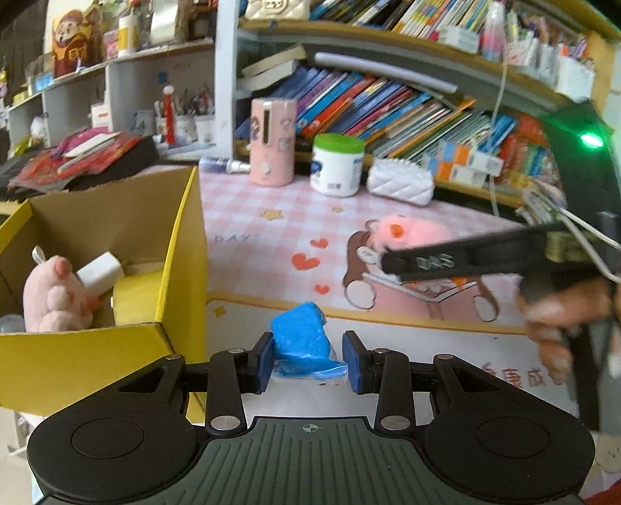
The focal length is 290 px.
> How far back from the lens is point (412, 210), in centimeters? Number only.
51.6
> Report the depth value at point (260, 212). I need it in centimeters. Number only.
45.1
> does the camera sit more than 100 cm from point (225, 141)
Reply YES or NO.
NO
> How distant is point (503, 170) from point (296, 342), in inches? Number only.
27.6
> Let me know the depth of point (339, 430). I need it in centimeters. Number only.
5.8
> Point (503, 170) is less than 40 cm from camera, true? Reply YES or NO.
NO
